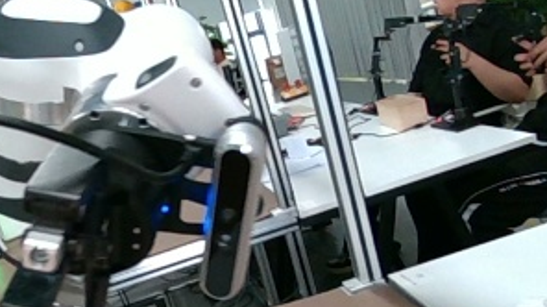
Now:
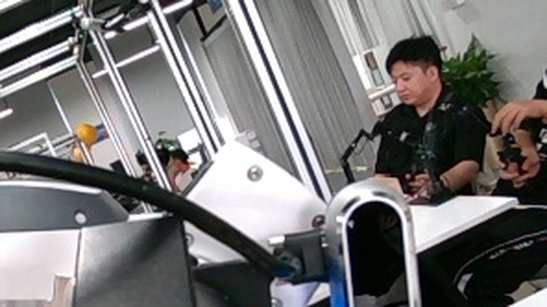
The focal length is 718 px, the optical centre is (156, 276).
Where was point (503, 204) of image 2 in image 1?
[522, 138]
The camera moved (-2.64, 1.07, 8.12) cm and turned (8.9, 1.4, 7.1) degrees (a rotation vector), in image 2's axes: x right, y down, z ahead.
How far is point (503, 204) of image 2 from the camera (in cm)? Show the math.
Match in image 1: (522, 138)
Lens distortion: small
Without the rotation = (522, 138) rotated by (-8.9, -1.4, -7.1) degrees = (480, 210)
Shift in x = 480 - 503 = -23 px
Pixels from centre = 480 - 156 = 324 px
Depth = (focal length · move right - pixels from centre · move ahead) / shift = (718 · (-2.64) - 324 · 8.12) / (-23) = (-1895.52 - 2630.88) / (-23) = -4526.4 / (-23) = 196.8 cm
